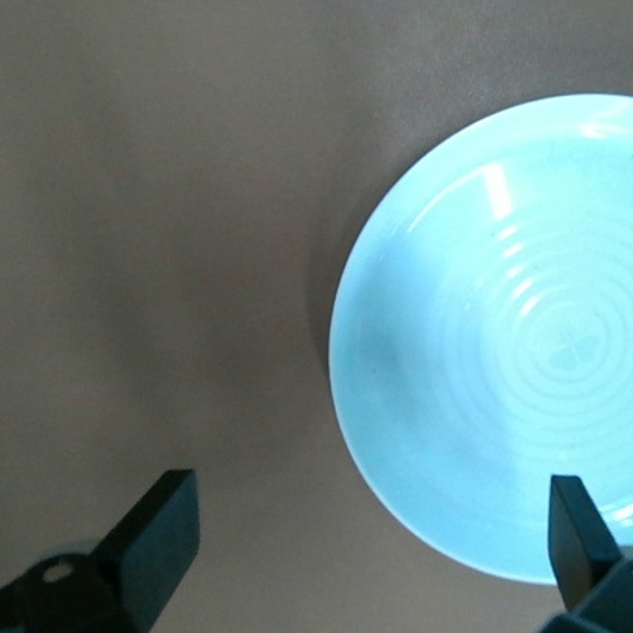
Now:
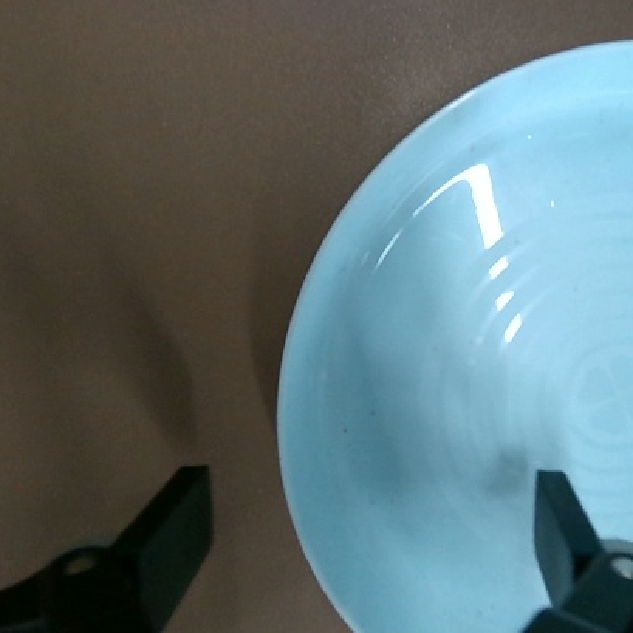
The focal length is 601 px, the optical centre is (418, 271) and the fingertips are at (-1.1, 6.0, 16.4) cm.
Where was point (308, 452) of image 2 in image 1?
[351, 385]
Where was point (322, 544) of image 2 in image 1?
[363, 448]
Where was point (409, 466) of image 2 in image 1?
[420, 395]
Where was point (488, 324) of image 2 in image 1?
[475, 292]
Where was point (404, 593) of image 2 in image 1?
[420, 485]
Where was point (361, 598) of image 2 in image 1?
[391, 489]
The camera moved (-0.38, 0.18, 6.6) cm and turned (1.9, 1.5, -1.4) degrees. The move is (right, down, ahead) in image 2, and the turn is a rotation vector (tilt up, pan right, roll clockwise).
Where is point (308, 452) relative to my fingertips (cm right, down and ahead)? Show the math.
Same point in image 1: (351, 385)
Lens distortion: small
Without the rotation = (351, 385) rotated by (-1.9, -1.5, 1.4) degrees = (331, 404)
Shift in y = 404 − 452 = -48 px
Pixels from centre = 404 − 271 = 133 px
Depth = (focal length × move down − pixels from centre × move ahead) ÷ shift = (601 × 0.18 − 133 × 6.6) ÷ (-48) = (108.18 − 877.8) ÷ (-48) = -769.62 ÷ (-48) = 16.0 cm
Right of the camera = (x − centre x) × depth ÷ focal length = (308 − 418) × 16.0 ÷ 601 = -2.9 cm
Down from the camera = (y − centre y) × depth ÷ focal length = (452 − 271) × 16.0 ÷ 601 = 4.8 cm
Offset = (right, down, depth) − fingertips = (-2.9, 4.8, 16.0) − (-1.1, 6.0, 16.4) = (-1.8, -1.2, -0.4) cm
Between the fingers? maybe
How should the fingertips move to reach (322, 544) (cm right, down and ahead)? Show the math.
Same point in image 1: (363, 448)
Lens distortion: small
Without the rotation = (363, 448) rotated by (-1.9, -1.5, 1.4) degrees = (342, 469)
Shift in y = 469 − 544 = -75 px
Pixels from centre = 469 − 271 = 198 px
Depth = (focal length × move down − pixels from centre × move ahead) ÷ shift = (601 × 0.18 − 198 × 6.6) ÷ (-75) = (108.18 − 1306.8) ÷ (-75) = -1198.62 ÷ (-75) = 16.0 cm
Right of the camera = (x − centre x) × depth ÷ focal length = (322 − 418) × 16.0 ÷ 601 = -2.6 cm
Down from the camera = (y − centre y) × depth ÷ focal length = (544 − 271) × 16.0 ÷ 601 = 7.3 cm
Offset = (right, down, depth) − fingertips = (-2.6, 7.3, 16.0) − (-1.1, 6.0, 16.4) = (-1.5, 1.3, -0.4) cm
Between the fingers? maybe
